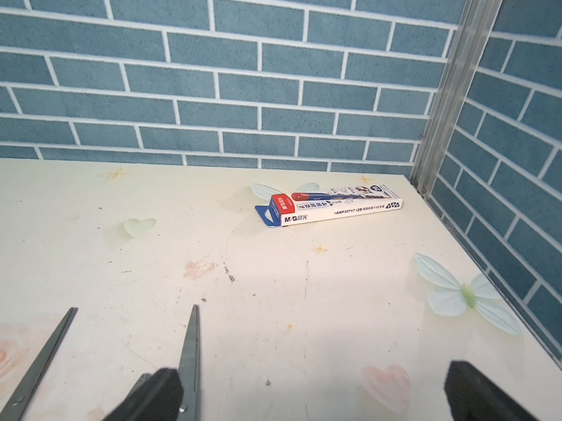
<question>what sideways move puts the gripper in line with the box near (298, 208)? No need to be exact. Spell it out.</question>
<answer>Ten millimetres left.</answer>
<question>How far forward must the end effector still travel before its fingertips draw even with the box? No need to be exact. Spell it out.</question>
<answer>Two hundred fifty-six millimetres.</answer>
